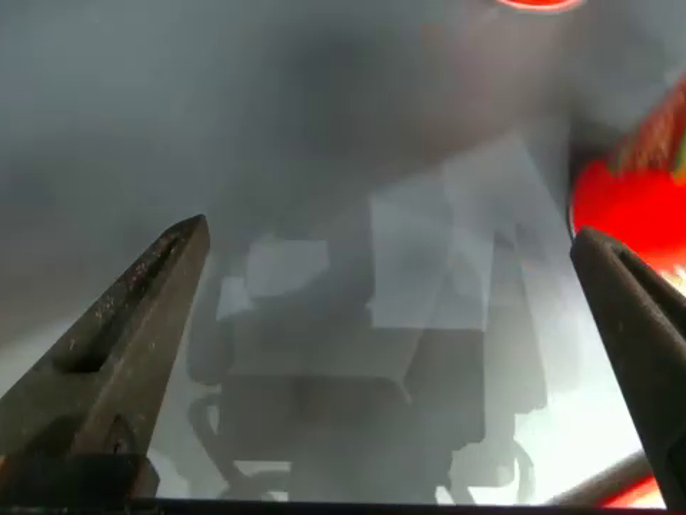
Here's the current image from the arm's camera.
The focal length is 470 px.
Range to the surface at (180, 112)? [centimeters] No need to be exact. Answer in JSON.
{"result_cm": 19}
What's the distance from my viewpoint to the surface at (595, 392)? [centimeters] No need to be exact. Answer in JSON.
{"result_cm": 16}
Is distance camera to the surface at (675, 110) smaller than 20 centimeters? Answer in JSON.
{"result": true}
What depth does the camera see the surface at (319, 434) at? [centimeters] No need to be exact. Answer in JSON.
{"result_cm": 16}
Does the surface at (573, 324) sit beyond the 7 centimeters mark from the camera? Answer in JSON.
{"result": true}
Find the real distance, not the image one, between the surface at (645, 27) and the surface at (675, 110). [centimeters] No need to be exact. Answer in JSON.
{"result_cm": 10}
